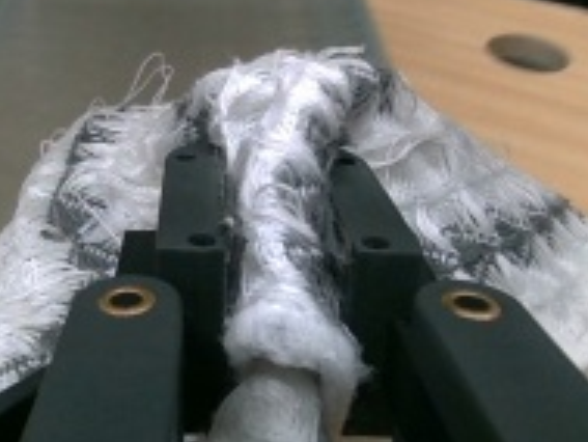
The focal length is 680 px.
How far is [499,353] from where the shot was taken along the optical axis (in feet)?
0.22

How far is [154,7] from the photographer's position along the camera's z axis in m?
0.45

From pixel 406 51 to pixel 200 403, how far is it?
0.38 m

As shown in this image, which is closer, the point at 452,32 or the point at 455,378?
the point at 455,378

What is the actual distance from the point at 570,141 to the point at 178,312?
1.113 feet

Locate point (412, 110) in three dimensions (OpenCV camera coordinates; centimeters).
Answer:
(2.2, -2.1, 13.2)

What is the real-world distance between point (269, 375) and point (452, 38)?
40.7cm

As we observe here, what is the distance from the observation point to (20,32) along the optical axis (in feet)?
1.32

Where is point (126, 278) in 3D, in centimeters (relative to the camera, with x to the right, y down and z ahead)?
(-1.9, 0.6, 7.4)

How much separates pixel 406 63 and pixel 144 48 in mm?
159

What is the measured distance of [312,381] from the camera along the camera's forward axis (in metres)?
0.08

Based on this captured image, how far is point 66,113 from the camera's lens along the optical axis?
13.51 inches

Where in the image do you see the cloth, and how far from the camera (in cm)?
[294, 141], 9.5 cm

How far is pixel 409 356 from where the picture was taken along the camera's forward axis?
0.253 ft

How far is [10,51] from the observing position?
0.39m

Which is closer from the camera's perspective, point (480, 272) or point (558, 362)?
point (558, 362)

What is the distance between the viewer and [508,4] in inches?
19.40

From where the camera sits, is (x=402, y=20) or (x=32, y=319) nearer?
(x=32, y=319)
